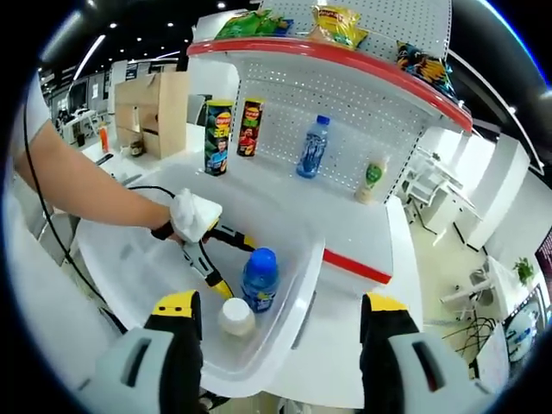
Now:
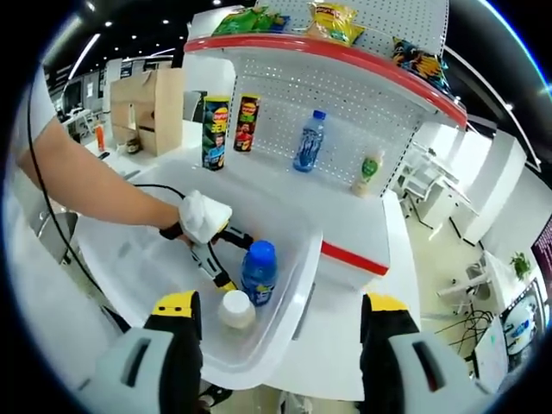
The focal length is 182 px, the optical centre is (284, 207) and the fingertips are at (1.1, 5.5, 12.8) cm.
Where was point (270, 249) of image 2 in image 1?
[271, 257]
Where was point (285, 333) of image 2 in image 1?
[286, 339]
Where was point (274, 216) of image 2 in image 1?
[276, 223]
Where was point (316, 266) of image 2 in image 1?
[317, 274]
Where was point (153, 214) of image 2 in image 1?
[148, 215]
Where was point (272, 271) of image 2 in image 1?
[272, 278]
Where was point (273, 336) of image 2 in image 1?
[274, 342]
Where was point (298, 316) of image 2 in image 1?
[298, 325]
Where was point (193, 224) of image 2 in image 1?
[183, 222]
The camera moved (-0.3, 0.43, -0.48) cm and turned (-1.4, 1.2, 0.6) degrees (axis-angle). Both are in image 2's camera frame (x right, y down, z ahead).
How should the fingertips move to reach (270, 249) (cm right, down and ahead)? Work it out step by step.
In image 1: (271, 257)
Lens distortion: small
Corrected for the turn = (271, 257) rotated by (1.4, -1.2, -0.6) degrees = (268, 252)
Shift in y = 252 - 249 = 3 px, too small to triangulate
Depth ~ 27.7 cm
Right of the camera ~ -2.2 cm
Down from the camera ~ 6.6 cm
From the fingertips = (right, down, depth) - fingertips = (-2.2, 6.6, 27.7) - (1.1, 5.5, 12.8) = (-3.3, 1.1, 14.9) cm
Would closing now pinch that exact spot? no
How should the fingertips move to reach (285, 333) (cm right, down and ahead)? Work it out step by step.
In image 1: (286, 339)
Lens distortion: too large to triangulate
Depth ~ 16.7 cm
Right of the camera ~ 0.1 cm
Down from the camera ~ 14.0 cm
From the fingertips = (right, down, depth) - fingertips = (0.1, 14.0, 16.7) - (1.1, 5.5, 12.8) = (-1.0, 8.5, 3.9) cm
Would closing now pinch that exact spot? no
